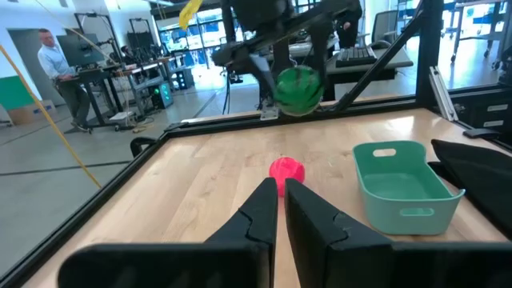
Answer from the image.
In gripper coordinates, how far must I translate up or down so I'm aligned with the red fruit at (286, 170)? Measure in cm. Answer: It's 12.2 centimetres down.
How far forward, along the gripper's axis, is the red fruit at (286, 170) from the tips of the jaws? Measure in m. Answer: 0.282 metres.
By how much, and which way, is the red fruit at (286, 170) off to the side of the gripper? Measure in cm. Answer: Close to 3.4 centimetres to the right.
